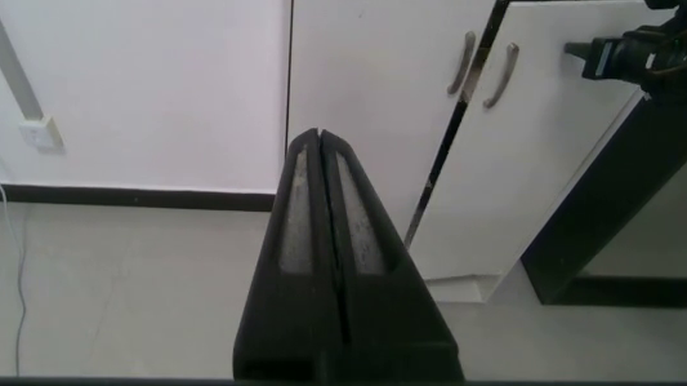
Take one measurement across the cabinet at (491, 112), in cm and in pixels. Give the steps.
True span ≈ 46.7 cm
Endpoints: (289, 112), (625, 112)
Apparent span = 625 − 289 = 336 px
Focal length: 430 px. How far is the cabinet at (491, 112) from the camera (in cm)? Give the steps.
Distance from the camera = focal length × true span / apparent span = 430 × 46.7 / 336 = 59.8 cm
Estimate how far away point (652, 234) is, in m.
0.83
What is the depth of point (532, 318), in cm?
98.5
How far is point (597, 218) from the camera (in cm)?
78.5
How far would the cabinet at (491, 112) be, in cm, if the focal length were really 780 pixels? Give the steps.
Distance from the camera = focal length × true span / apparent span = 780 × 46.7 / 336 = 108.4 cm
